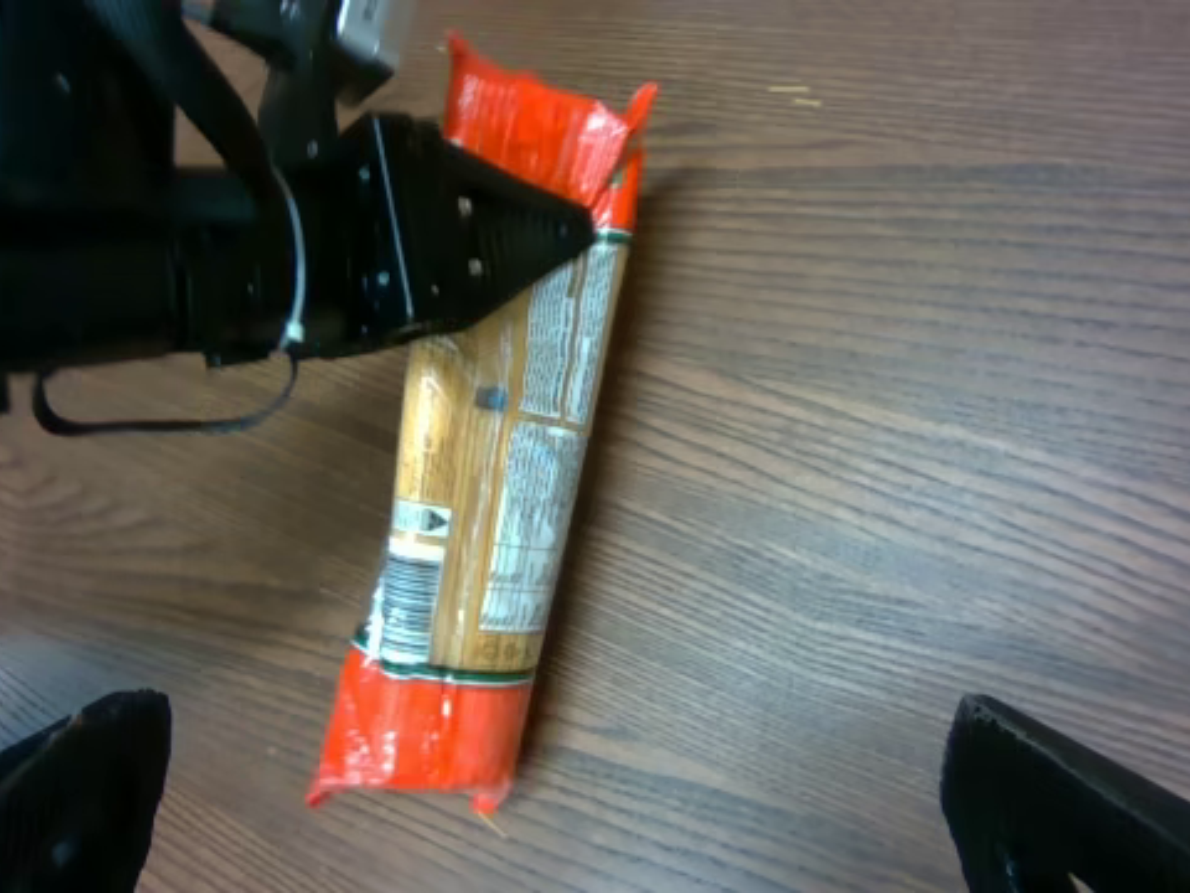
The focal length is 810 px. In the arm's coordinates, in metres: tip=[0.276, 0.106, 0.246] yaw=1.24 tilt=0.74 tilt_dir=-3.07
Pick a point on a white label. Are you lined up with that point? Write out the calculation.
White label: at (544, 447)
Going straight down, the gripper lands at: (765, 668)
Gap right in the picture: about -0.074 m
Gap up in the picture: about 0.085 m
Picture right, in the arm's axes = (cos(yaw), sin(yaw)) = (cos(1.24), sin(1.24)) = (0.325, 0.946)
Picture up, in the arm's axes = (-sin(yaw), cos(yaw)) = (-0.946, 0.325)
Move = gap right * picture right + gap up * picture up = -0.074 * (0.325, 0.946) + 0.085 * (-0.946, 0.325) = (-0.104, -0.042) m
New position = tip + move = (0.276, 0.106) + (-0.104, -0.042) = (0.172, 0.064) m
Distance to move = sqrt((-0.104)^2 + (-0.042)^2) = 0.112 m
Lined up (within 0.02 m)? 0.112 >= 0.02, so no
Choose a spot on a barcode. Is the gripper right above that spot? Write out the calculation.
Barcode: at (412, 574)
Going straight down, the gripper lands at: (765, 668)
Gap right in the picture: about -0.120 m
Gap up in the picture: about 0.035 m
Picture right, in the arm's axes = (cos(yaw), sin(yaw)) = (cos(1.24), sin(1.24)) = (0.325, 0.946)
Picture up, in the arm's axes = (-sin(yaw), cos(yaw)) = (-0.946, 0.325)
Move = gap right * picture right + gap up * picture up = -0.120 * (0.325, 0.946) + 0.035 * (-0.946, 0.325) = (-0.072, -0.102) m
New position = tip + move = (0.276, 0.106) + (-0.072, -0.102) = (0.204, 0.004) m
Distance to move = sqrt((-0.072)^2 + (-0.102)^2) = 0.125 m
Lined up (within 0.02 m)? 0.125 >= 0.02, so no
